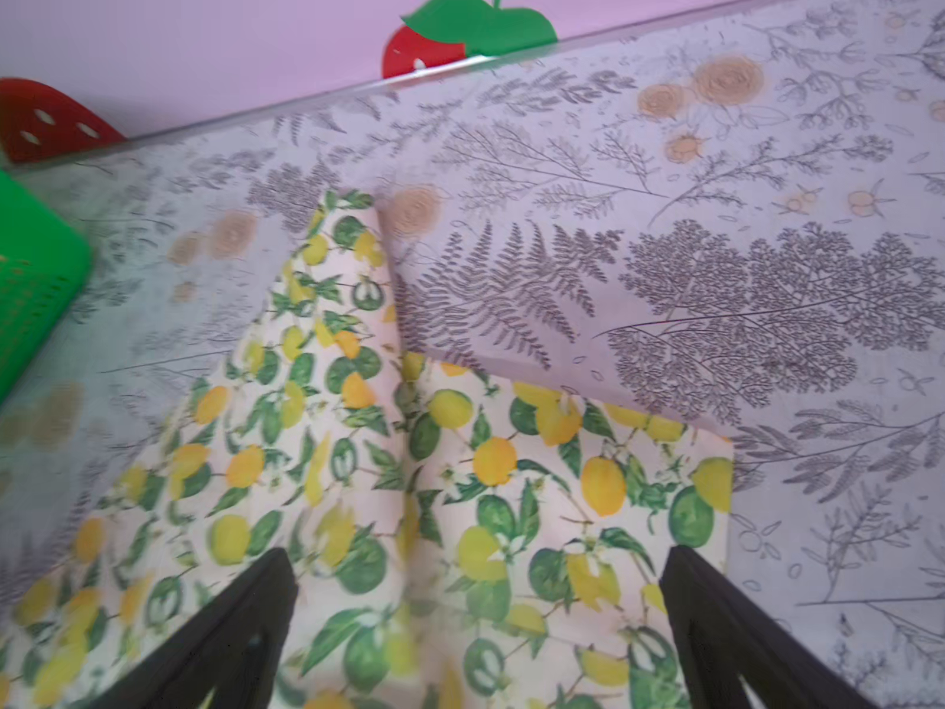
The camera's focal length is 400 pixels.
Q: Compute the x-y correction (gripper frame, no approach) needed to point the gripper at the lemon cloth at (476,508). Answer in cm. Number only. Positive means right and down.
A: (-0.3, 7.1)
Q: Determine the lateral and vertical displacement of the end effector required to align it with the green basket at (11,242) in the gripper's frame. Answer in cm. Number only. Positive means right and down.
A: (-32.7, -2.6)
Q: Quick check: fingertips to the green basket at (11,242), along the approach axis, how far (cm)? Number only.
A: 21.1
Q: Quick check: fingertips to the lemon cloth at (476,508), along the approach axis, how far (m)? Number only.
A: 0.085
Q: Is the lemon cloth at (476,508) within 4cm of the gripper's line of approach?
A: no
